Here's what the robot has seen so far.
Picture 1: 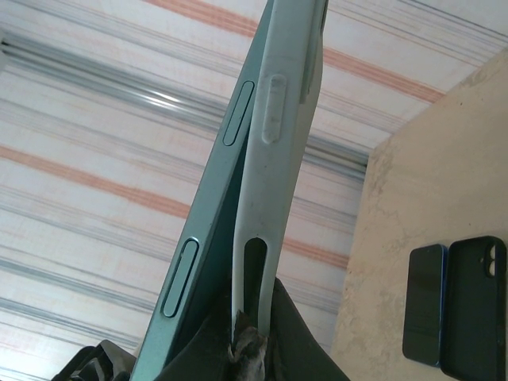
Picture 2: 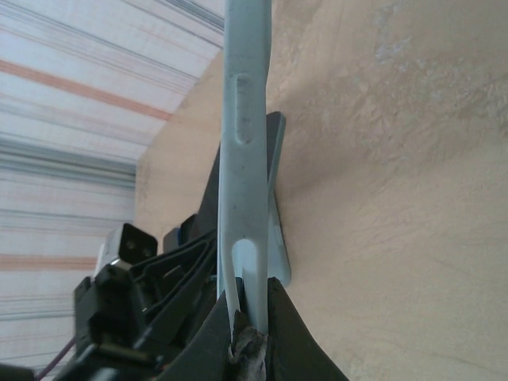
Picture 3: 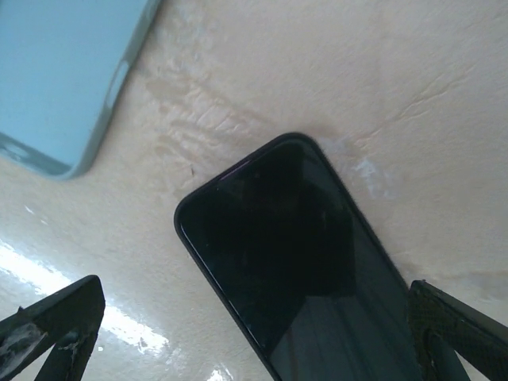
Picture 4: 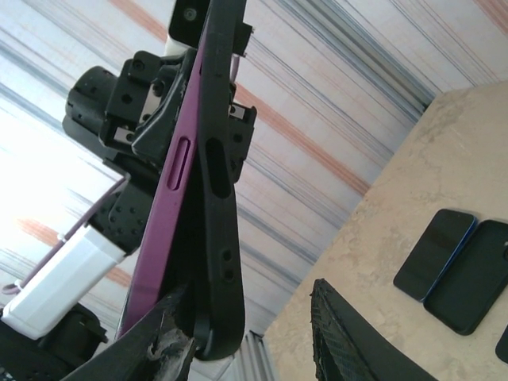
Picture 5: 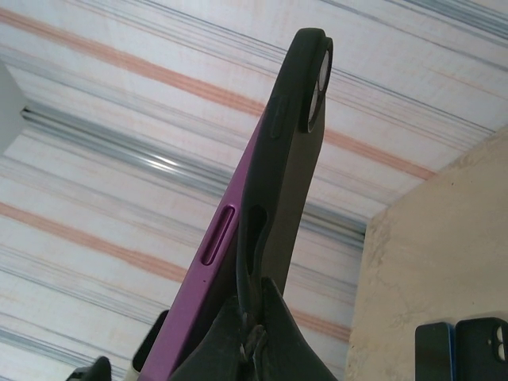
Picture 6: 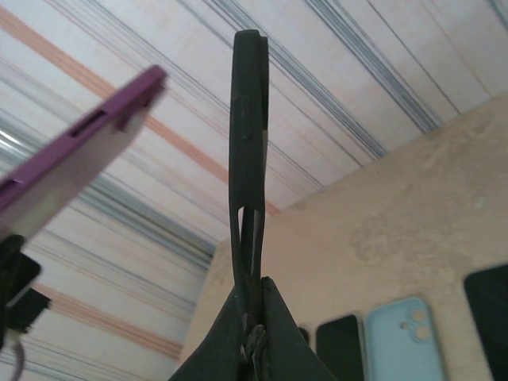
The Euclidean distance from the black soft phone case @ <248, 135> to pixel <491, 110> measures 444 mm.
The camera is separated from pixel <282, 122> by 519 mm.
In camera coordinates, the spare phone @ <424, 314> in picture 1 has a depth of 394 mm.
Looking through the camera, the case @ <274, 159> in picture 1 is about 70 mm away.
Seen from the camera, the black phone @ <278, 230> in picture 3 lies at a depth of 140 mm.
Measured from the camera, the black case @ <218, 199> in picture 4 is 90 mm away.
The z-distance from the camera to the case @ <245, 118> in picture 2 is 82 mm.
